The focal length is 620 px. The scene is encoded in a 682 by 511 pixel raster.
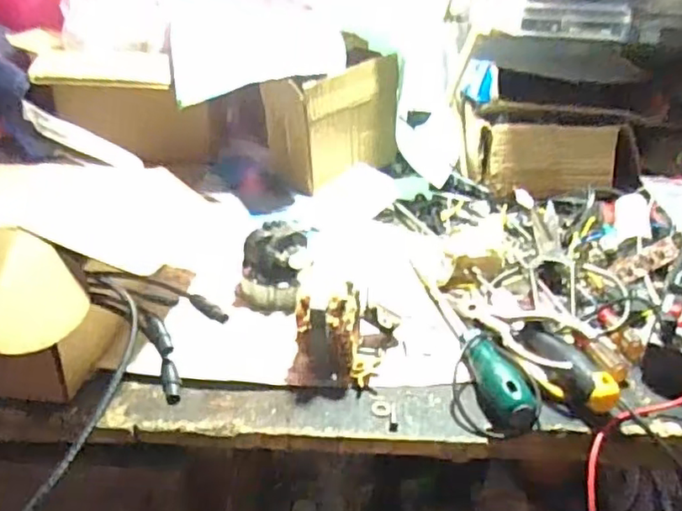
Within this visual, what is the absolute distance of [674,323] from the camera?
46.5cm

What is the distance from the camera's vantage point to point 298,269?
0.543 m

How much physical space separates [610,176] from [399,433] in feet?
1.443

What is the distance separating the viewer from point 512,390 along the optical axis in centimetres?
43.3

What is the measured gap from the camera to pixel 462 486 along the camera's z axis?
21.48 inches

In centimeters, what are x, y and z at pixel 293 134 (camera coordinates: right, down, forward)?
(-5.5, -14.1, 71.4)

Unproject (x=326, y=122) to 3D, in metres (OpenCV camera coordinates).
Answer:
(-0.017, -0.155, 0.715)

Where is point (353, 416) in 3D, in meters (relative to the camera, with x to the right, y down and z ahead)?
(0.009, 0.115, 0.442)

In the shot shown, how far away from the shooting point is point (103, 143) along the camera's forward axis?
75.8 cm

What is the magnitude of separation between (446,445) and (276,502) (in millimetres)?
191

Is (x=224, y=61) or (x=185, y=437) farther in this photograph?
(x=224, y=61)

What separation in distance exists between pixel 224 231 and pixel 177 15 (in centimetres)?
36.1

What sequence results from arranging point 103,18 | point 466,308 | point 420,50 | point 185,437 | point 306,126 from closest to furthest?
point 185,437
point 466,308
point 306,126
point 103,18
point 420,50

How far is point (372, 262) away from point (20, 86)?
482 millimetres

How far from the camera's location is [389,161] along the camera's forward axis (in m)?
0.811

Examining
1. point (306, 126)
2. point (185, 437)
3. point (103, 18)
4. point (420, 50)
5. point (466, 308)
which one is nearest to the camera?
point (185, 437)

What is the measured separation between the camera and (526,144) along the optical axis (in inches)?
27.68

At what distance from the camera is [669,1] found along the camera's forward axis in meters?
0.674

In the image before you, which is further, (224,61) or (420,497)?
(224,61)

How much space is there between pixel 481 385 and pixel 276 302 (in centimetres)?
19.5

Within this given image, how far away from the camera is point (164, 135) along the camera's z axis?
0.815 m

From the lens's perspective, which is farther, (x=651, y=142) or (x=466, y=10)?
(x=466, y=10)
